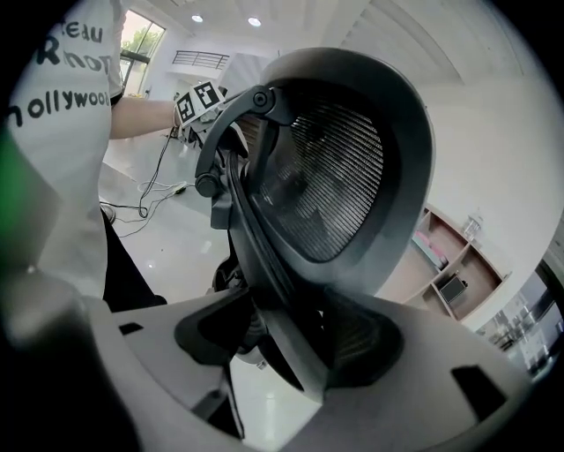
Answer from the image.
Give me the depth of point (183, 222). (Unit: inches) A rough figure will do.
42 in

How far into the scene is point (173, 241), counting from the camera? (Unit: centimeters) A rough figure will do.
93 cm

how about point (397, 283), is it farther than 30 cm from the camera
Yes

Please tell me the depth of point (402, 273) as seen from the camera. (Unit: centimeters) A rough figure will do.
69 cm

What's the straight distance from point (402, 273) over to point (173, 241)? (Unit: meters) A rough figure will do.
1.76 m

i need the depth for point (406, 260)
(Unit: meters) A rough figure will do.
0.70 m

